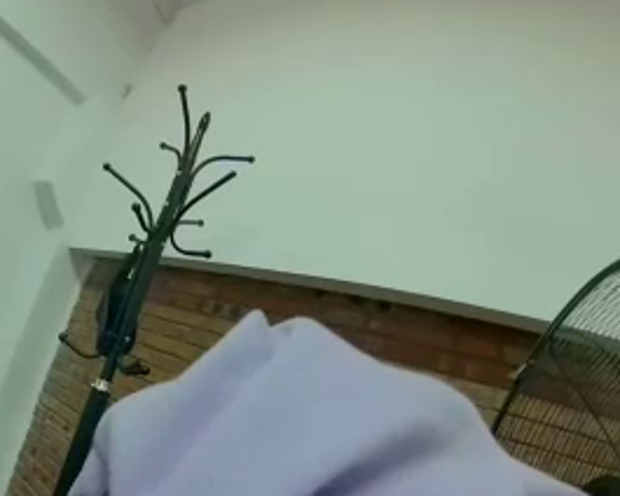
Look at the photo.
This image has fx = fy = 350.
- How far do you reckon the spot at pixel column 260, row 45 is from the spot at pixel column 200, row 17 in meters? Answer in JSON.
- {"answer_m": 0.7}
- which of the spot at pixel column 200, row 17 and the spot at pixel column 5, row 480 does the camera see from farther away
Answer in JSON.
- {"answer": "spot at pixel column 200, row 17"}
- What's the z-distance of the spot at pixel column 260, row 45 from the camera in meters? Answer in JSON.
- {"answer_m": 1.6}
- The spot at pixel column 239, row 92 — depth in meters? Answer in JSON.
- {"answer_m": 1.5}
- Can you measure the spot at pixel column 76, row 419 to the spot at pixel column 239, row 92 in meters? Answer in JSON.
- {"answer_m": 1.5}
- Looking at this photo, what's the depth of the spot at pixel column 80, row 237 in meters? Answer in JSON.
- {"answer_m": 1.3}
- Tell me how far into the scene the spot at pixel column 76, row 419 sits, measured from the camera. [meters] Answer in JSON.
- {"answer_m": 1.0}
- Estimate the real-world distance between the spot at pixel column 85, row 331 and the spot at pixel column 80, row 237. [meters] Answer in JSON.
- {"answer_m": 0.4}
